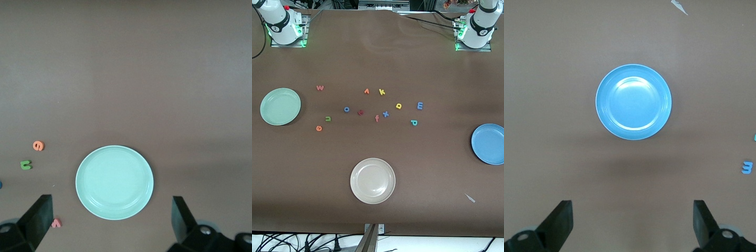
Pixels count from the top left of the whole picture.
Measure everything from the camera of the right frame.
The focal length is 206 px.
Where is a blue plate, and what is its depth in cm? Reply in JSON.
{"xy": [633, 101], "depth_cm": 55.2}
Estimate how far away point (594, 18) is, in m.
0.52
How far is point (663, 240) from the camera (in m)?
0.63
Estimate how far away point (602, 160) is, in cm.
58.3
